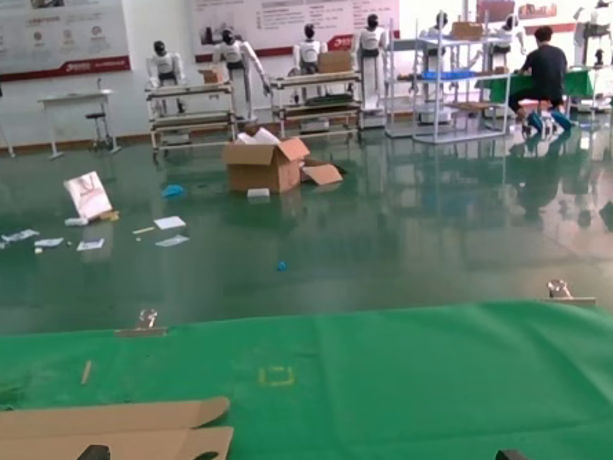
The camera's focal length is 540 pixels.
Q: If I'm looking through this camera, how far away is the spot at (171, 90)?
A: Around 602 cm.
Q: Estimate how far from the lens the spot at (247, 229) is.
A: Somewhere near 360 cm.
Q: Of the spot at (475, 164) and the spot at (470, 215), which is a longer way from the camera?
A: The spot at (475, 164), I'd say.
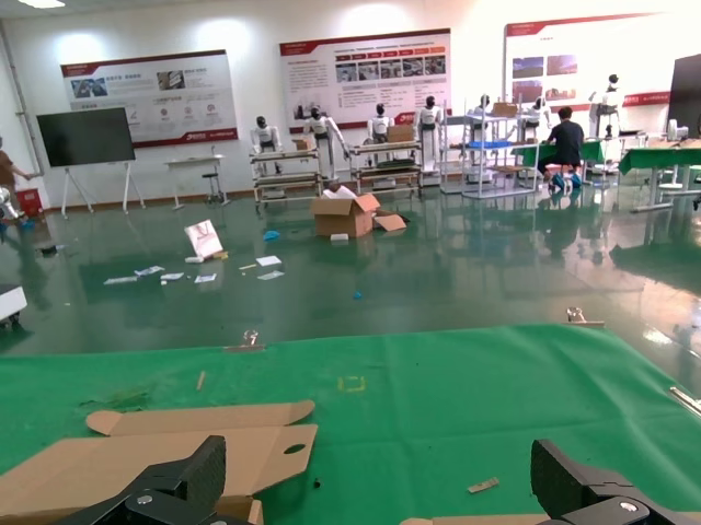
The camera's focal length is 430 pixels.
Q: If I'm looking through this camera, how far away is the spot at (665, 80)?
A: Around 614 cm.
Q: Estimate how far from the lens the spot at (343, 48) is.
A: Somewhere near 624 cm.
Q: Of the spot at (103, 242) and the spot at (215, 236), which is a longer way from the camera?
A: The spot at (103, 242), I'd say.
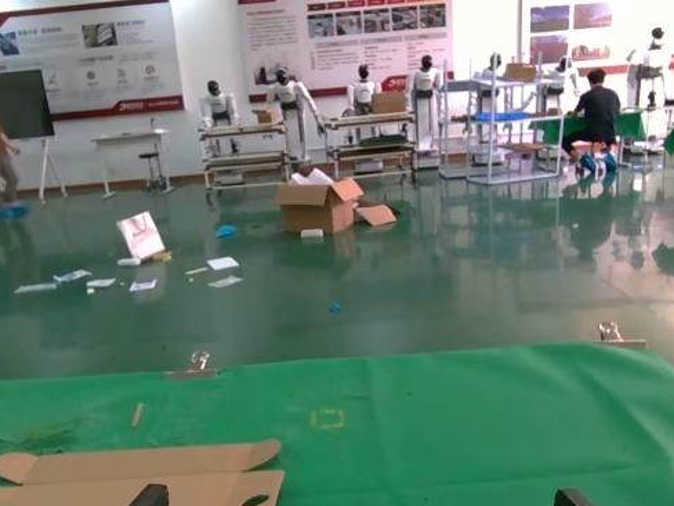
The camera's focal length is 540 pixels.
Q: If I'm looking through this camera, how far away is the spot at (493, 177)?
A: Around 613 cm.
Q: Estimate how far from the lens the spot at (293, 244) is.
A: Somewhere near 426 cm.
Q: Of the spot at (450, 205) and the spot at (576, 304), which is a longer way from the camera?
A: The spot at (450, 205), I'd say.
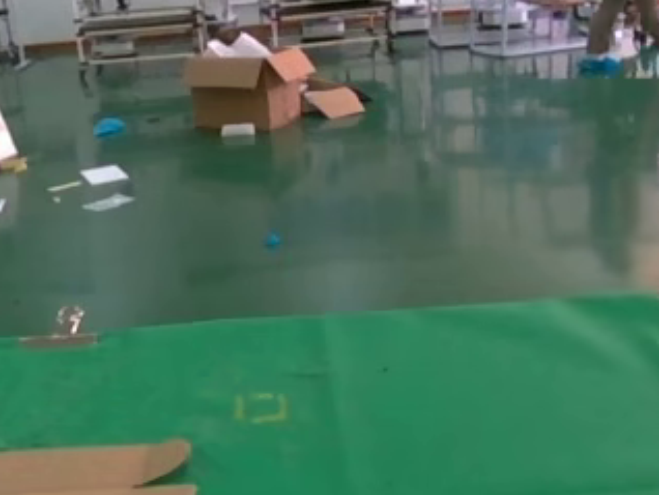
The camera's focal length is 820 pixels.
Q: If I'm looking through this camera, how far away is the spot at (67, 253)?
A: Around 292 cm.
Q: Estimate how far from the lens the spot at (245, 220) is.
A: Somewhere near 319 cm.
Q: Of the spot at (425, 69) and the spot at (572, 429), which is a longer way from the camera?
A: The spot at (425, 69), I'd say.
